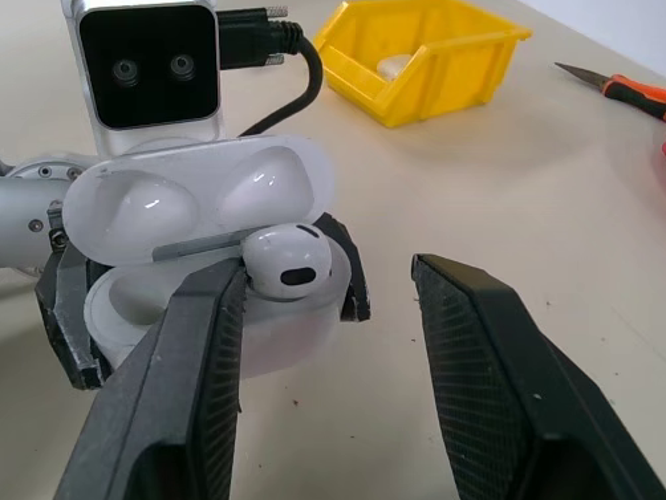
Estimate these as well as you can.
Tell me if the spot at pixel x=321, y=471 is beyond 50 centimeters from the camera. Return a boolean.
False
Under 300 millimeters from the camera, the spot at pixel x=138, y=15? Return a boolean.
True
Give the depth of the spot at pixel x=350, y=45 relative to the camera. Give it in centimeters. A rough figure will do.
Roughly 53 centimeters.
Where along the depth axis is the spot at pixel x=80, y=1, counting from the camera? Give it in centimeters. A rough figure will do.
Roughly 14 centimeters.
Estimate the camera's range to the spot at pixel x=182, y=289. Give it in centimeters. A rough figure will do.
Roughly 8 centimeters.
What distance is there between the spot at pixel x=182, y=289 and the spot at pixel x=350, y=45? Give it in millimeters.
Roughly 497 millimeters.
